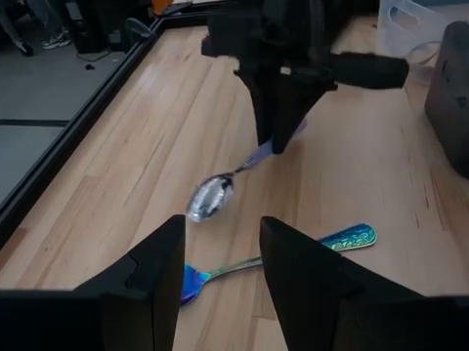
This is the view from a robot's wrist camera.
Input: From the middle of the image, which direction, left or right, should a sideways sweep go so that it meets the iridescent spoon at x=357, y=238 on its way to the border?
Output: right
Input: The iridescent spoon at x=357, y=238 would end up on which side, left or right, if the picture were turned through 180°?
Output: left
